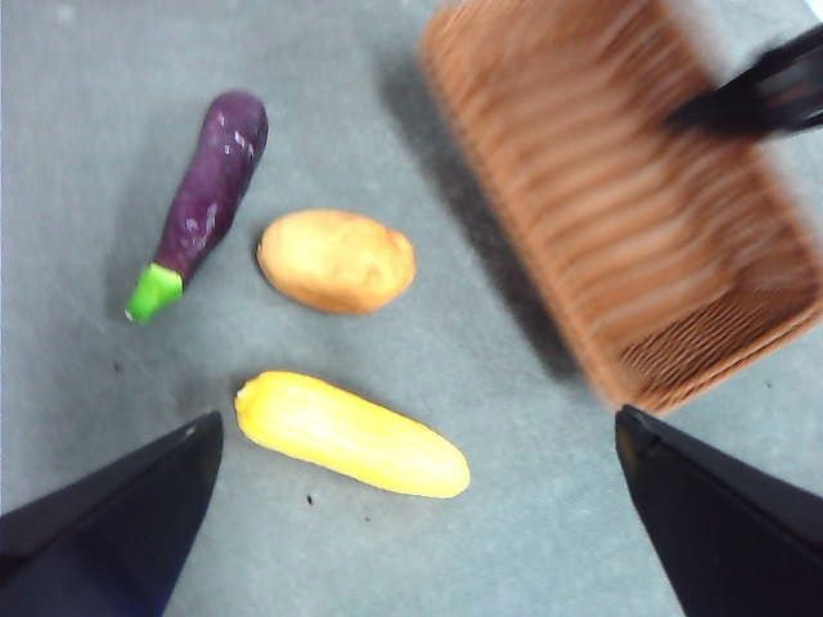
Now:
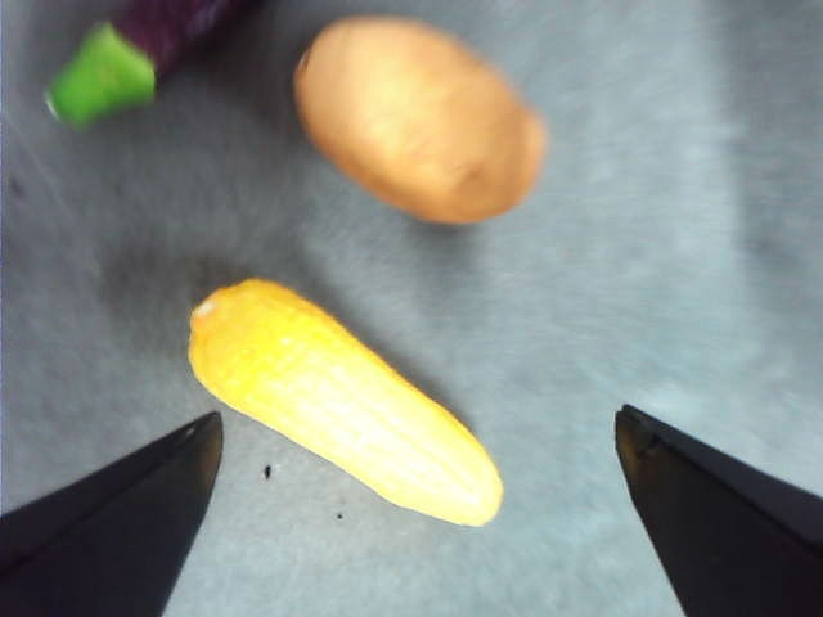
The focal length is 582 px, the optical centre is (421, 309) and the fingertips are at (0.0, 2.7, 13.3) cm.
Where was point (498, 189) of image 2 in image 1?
[391, 277]
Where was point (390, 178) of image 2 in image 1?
[326, 289]
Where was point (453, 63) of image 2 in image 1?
[340, 219]
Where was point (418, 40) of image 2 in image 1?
[317, 215]
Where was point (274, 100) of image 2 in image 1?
[251, 280]
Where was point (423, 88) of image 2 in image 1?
[327, 235]
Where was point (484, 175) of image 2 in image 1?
[378, 270]
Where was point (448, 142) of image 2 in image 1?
[350, 258]
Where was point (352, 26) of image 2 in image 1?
[280, 220]
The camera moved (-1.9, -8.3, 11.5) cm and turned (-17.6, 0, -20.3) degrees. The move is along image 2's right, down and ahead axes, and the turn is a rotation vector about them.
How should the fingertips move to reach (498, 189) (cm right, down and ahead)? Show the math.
Same point in image 1: (391, 277)
Lens distortion: small
Corrected for the turn = (391, 277) rotated by (17.6, 0, 20.3) degrees = (436, 83)
Shift in y = 83 - 189 = -106 px
Pixels from centre = 83 - 309 = -226 px
Depth = (focal length * move down - pixels from centre * move ahead) / shift = (582 * (-8.3) - (-226) * 11.5) / (-106) = (-4830.6 - (-2599)) / (-106) = -2231.6 / (-106) = 21.1 cm
Right of the camera = (x - centre x) * depth / focal length = (498 - 421) * 21.1 / 582 = 2.8 cm
Down from the camera = (y - centre y) * depth / focal length = (189 - 309) * 21.1 / 582 = -4.4 cm
From the fingertips = (right, down, depth) - fingertips = (2.8, -4.4, 21.1) - (0.0, 2.7, 13.3) = (2.8, -7.1, 7.8) cm
Would the fingertips close on that exact spot? no
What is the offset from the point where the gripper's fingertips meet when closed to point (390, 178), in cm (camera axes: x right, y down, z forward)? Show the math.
Same point in image 1: (326, 289)
Lens distortion: small
Corrected for the turn = (326, 289) rotated by (17.6, 0, 20.3) degrees = (366, 71)
Shift in y = 71 - 178 = -107 px
Pixels from centre = 71 - 309 = -238 px
Depth = (focal length * move down - pixels from centre * move ahead) / shift = (582 * (-8.3) - (-238) * 11.5) / (-107) = (-4830.6 - (-2737)) / (-107) = -2093.6 / (-107) = 19.6 cm
Right of the camera = (x - centre x) * depth / focal length = (390 - 421) * 19.6 / 582 = -1.0 cm
Down from the camera = (y - centre y) * depth / focal length = (178 - 309) * 19.6 / 582 = -4.4 cm
From the fingertips = (right, down, depth) - fingertips = (-1.0, -4.4, 19.6) - (0.0, 2.7, 13.3) = (-1.0, -7.1, 6.3) cm
Would the fingertips close on that exact spot? no
